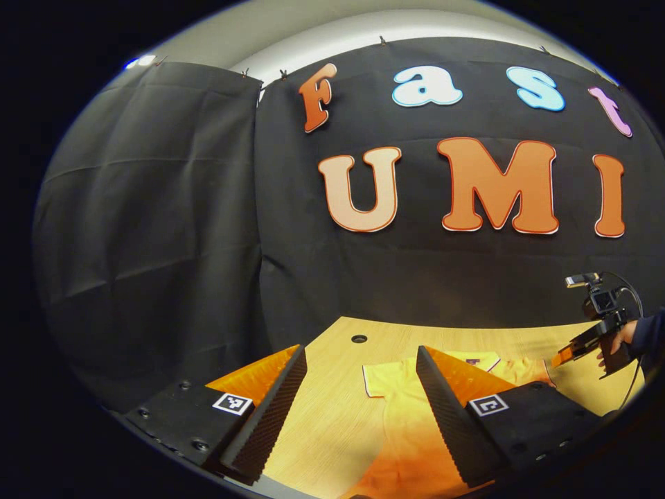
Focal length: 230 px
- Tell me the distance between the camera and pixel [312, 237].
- 0.842 m
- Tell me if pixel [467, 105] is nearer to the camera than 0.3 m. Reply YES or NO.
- NO
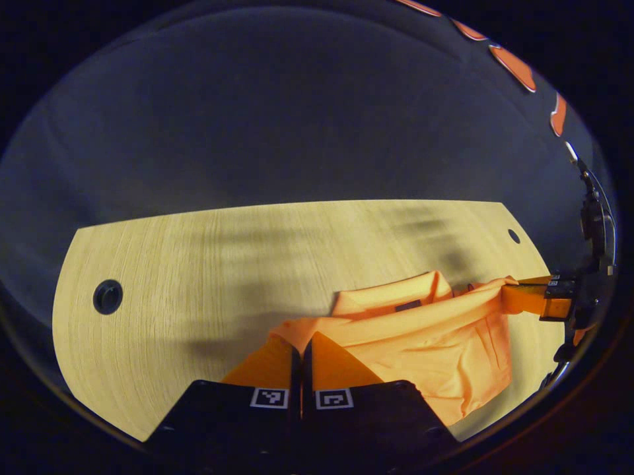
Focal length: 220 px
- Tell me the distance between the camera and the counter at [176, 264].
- 0.209 m
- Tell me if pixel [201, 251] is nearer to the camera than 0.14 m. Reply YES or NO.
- NO
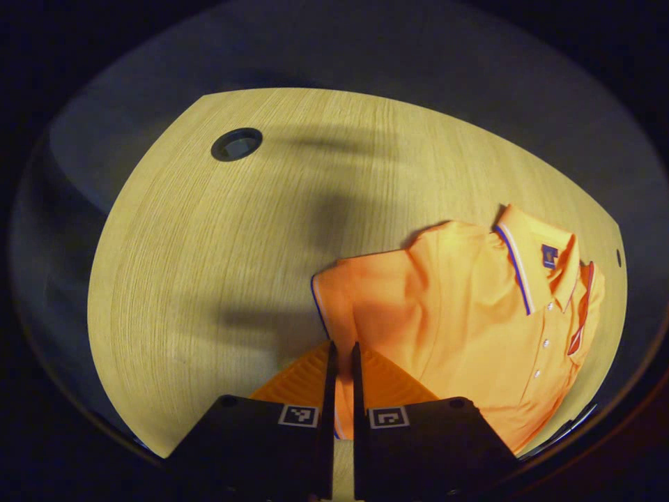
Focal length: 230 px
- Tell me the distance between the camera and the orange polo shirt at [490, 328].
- 0.153 m
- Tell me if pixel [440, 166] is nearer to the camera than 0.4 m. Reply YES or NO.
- YES
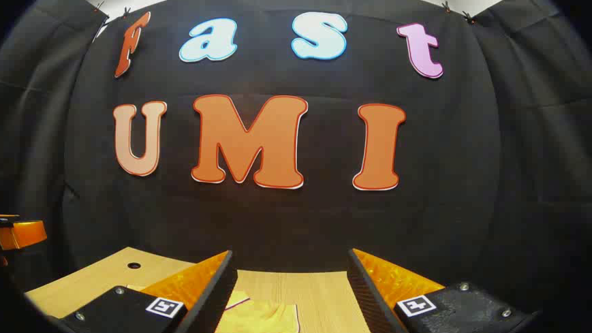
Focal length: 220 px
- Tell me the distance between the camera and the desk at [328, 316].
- 0.433 m
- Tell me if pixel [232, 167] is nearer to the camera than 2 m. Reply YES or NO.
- YES
